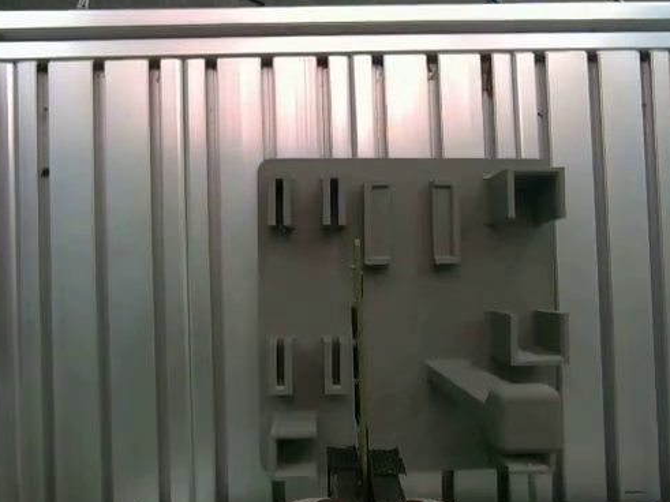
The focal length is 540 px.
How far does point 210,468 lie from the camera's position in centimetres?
36.9

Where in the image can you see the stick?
[356, 340]

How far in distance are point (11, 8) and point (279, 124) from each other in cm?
119.4

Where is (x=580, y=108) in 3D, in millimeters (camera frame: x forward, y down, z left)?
(398, -104, -179)

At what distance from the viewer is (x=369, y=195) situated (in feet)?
1.205

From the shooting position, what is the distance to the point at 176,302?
375 mm

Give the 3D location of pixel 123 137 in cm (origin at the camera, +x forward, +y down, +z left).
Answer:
(38.2, -8.1, 15.0)

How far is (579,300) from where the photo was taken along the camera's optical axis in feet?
1.275

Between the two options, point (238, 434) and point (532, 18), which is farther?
point (532, 18)

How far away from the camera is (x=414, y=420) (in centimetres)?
37.2

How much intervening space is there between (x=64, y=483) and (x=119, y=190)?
0.680 ft

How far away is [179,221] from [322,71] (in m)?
0.150

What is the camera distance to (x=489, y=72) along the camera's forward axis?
1.310 ft

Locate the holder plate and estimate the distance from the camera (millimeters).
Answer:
[440, 325], 376 millimeters

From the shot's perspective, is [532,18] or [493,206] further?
[532,18]

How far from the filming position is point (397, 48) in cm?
39.3

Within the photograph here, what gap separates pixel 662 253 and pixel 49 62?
46.3cm

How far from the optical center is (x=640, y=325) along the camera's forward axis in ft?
1.279
